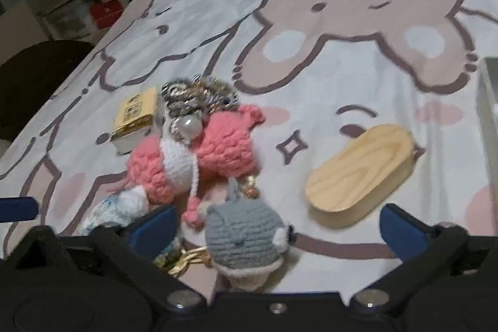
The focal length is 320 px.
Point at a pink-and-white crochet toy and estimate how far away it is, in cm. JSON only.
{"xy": [162, 165], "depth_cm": 22.3}
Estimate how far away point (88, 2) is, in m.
1.397
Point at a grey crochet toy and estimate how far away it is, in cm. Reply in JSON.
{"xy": [246, 235], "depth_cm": 17.5}
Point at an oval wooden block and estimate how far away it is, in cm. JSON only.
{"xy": [342, 190], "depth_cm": 21.0}
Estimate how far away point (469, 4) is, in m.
0.334
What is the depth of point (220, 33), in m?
0.452
